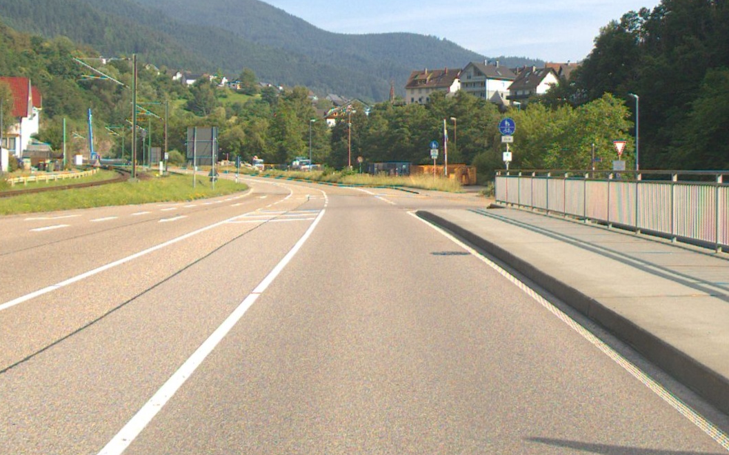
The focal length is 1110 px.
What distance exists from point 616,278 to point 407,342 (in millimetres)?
4546

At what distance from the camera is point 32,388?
25.3ft

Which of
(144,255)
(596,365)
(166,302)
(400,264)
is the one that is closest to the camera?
(596,365)

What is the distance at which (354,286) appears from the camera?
1451 cm

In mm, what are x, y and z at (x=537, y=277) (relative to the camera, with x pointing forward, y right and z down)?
(15105, 2356, 646)

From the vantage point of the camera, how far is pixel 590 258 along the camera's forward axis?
1611 cm

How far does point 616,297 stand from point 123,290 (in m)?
6.04

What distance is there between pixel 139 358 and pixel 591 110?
219 ft

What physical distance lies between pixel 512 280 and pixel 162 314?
17.7 feet

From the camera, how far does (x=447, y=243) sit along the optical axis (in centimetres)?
2280

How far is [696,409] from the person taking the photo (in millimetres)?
7004

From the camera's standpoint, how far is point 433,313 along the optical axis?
1179cm

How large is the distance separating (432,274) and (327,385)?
27.7 feet

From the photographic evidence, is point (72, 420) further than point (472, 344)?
No

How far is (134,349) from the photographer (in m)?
9.28

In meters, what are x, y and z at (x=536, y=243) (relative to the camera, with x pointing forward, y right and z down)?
(19.58, 3.04, 0.28)

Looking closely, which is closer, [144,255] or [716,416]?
[716,416]

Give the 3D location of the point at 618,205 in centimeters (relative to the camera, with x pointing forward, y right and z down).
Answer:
(2337, 537, -45)

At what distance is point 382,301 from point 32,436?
6731 millimetres

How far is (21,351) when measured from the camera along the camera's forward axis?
30.4 feet

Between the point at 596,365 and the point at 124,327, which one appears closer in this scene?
the point at 596,365

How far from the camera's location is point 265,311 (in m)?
11.9

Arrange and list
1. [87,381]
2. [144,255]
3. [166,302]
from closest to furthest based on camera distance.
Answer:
[87,381] < [166,302] < [144,255]
